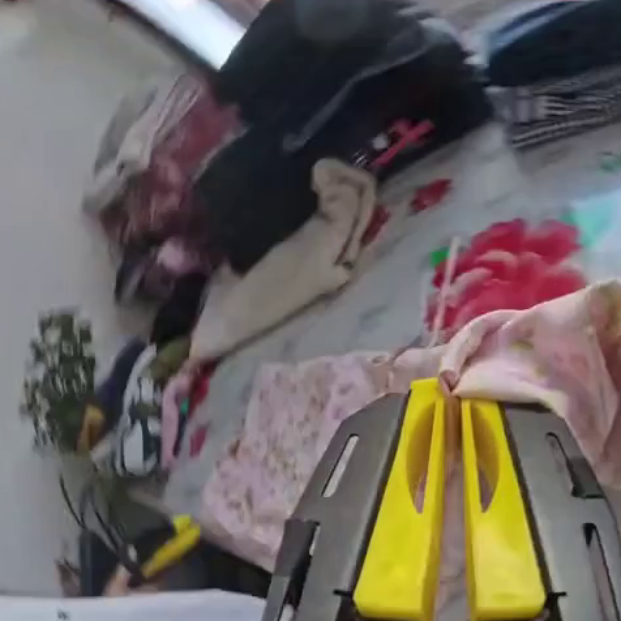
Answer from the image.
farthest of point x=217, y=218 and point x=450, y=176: Point x=217, y=218.
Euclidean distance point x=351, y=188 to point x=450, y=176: 9.5 inches.
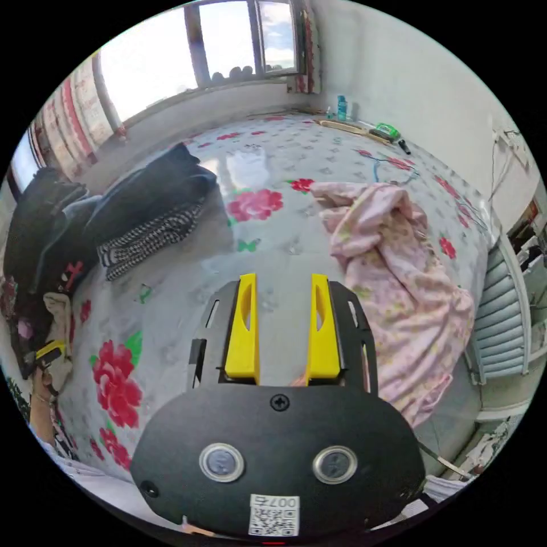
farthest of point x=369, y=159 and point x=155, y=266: Point x=369, y=159.
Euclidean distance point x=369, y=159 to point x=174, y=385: 40.5 inches.
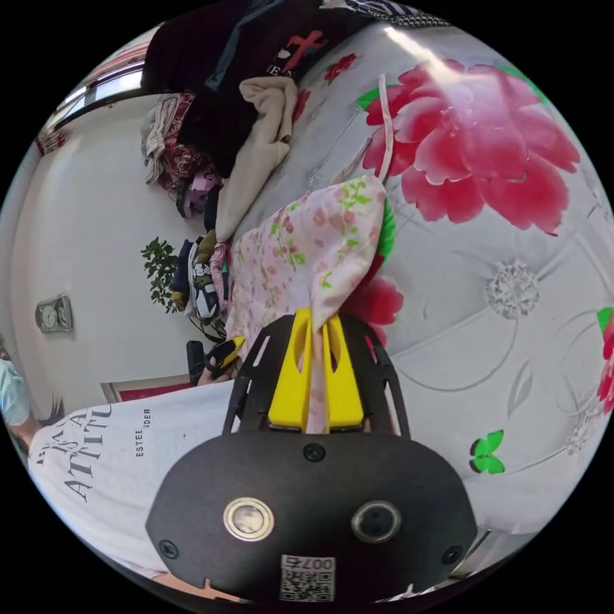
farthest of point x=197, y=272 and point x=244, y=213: Point x=197, y=272.
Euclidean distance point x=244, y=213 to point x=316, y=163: 14.6 inches.
